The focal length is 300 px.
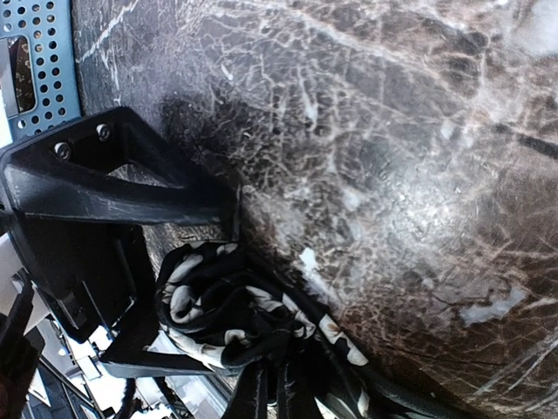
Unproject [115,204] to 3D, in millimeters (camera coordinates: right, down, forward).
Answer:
(-45, -2, 78)

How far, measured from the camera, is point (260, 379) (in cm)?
7.3

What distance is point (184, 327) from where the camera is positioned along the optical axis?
0.086 m

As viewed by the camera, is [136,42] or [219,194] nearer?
[219,194]

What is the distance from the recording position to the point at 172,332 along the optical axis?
0.292ft

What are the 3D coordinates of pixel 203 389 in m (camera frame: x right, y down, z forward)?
(-0.073, 0.195, 0.279)

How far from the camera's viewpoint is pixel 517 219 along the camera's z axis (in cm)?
3.8

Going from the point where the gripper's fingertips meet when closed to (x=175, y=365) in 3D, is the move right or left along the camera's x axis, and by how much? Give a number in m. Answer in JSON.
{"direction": "left", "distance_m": 0.045}

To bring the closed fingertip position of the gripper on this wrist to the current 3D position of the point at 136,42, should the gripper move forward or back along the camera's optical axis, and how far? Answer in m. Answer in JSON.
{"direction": "forward", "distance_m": 0.023}

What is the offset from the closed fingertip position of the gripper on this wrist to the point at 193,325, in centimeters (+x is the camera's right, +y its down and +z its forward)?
(-2.4, -1.7, -0.8)

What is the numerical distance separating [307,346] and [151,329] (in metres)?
0.098

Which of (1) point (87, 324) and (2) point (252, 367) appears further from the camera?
(1) point (87, 324)

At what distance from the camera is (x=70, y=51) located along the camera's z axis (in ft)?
0.767

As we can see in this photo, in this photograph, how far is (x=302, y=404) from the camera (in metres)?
0.061

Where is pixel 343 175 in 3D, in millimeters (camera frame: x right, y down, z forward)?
(16, -7, 63)

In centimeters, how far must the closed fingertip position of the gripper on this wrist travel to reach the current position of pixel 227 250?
4.2

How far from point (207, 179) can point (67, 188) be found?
45mm

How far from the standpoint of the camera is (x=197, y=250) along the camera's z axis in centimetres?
10.4

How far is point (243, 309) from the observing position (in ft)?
0.295

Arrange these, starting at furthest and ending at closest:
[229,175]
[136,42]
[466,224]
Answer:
[136,42] > [229,175] > [466,224]

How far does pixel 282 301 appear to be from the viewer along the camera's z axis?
0.289ft

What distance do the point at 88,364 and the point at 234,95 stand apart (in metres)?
3.614

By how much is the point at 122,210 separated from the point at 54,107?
0.889 ft

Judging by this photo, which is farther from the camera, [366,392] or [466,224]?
[366,392]

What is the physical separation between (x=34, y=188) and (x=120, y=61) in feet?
0.331

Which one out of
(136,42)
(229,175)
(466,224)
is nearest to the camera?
(466,224)

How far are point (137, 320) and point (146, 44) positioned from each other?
5.51 inches
